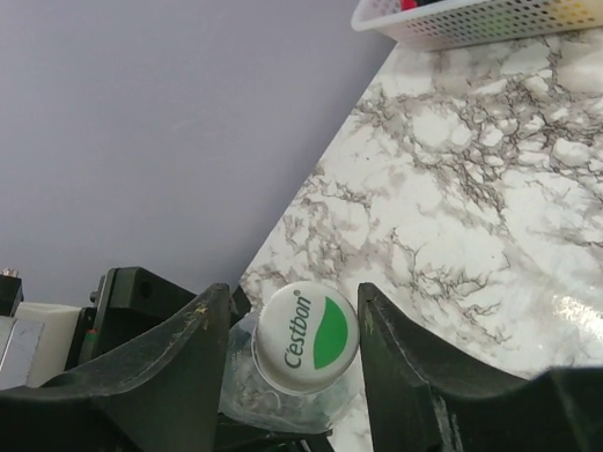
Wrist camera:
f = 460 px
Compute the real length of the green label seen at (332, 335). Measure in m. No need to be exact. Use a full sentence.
Along its longest axis, the green label seen at (332, 335) measures 0.02 m.
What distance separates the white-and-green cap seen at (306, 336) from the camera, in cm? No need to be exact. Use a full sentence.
The white-and-green cap seen at (306, 336) has a depth from the camera of 14 cm.
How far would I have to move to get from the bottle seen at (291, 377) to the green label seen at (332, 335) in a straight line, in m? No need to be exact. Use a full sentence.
Taking depth into account, the bottle seen at (291, 377) and the green label seen at (332, 335) are 0.02 m apart.
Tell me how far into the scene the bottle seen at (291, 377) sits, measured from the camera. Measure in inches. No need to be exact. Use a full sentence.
The depth of the bottle seen at (291, 377) is 5 in.
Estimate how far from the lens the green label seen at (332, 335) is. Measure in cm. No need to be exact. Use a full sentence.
The green label seen at (332, 335) lies at roughly 14 cm from the camera.
